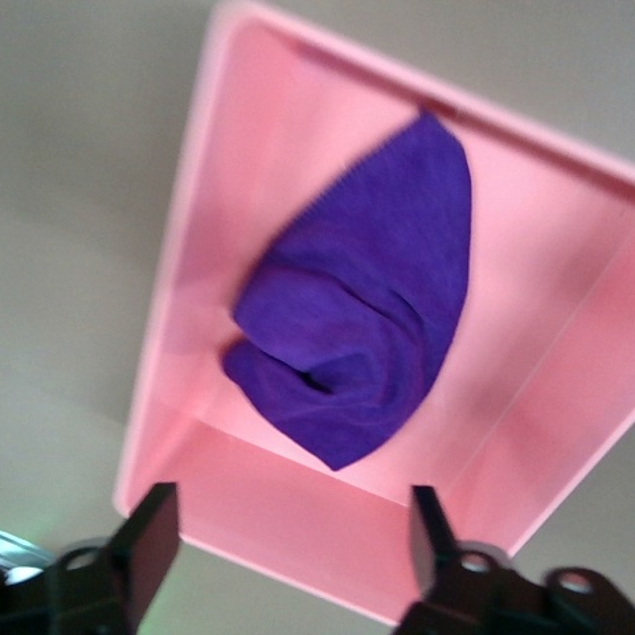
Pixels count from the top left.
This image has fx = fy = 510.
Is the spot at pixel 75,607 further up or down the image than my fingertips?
In the image, the spot at pixel 75,607 appears further down.
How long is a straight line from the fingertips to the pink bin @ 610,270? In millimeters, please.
From the fingertips, the distance to the pink bin @ 610,270 comes to 251 mm.
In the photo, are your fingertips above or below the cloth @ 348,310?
In the photo, the fingertips are below the cloth @ 348,310.
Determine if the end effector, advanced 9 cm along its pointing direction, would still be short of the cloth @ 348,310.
yes
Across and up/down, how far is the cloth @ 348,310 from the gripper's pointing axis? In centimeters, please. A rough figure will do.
The alignment correction needed for the cloth @ 348,310 in the tool frame is 2 cm to the right and 5 cm up.
